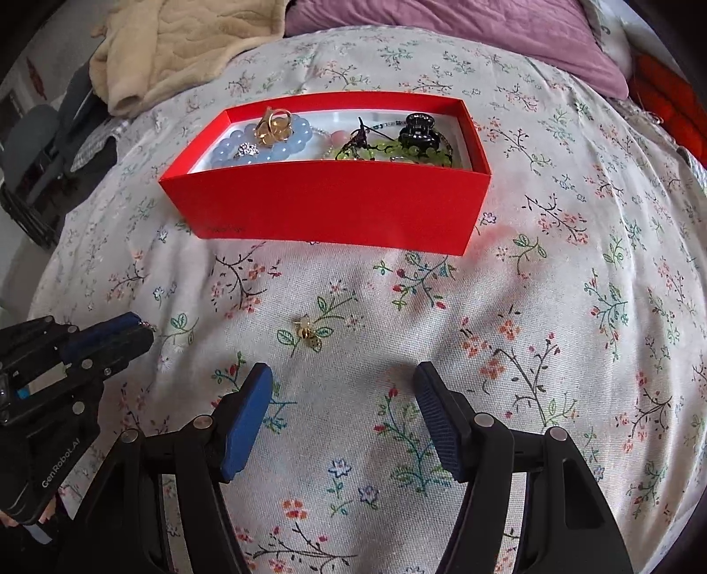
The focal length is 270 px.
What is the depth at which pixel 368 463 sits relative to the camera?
4.08 inches

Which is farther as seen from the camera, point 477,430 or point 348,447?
point 348,447

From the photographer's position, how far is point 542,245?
13.2 cm

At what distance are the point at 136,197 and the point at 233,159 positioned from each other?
0.172 metres

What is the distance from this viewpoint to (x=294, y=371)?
0.126 metres

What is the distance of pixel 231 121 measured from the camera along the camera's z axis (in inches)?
6.80

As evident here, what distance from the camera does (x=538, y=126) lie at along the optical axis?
7.24 inches

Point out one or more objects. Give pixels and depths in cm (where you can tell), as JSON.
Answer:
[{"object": "bed", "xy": [552, 308], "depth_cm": 11.4}, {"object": "red box", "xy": [327, 207], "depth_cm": 13.0}, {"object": "beige quilted blanket", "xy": [185, 40]}, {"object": "floral bedspread", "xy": [552, 331], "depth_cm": 10.9}, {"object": "mauve pillow", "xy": [464, 26]}]

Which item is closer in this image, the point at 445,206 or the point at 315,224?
the point at 445,206

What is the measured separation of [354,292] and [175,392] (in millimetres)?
117

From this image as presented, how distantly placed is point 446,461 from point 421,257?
10.6 centimetres

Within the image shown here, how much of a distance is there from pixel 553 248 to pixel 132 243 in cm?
32.0

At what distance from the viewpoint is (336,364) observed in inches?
4.94

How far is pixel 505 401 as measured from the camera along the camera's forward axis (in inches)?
4.02

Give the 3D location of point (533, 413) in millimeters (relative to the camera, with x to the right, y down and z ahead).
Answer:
(88, 54, 97)

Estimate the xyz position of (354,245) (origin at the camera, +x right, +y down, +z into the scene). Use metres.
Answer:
(0.005, -0.030, 0.152)

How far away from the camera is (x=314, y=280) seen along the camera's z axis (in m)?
0.144
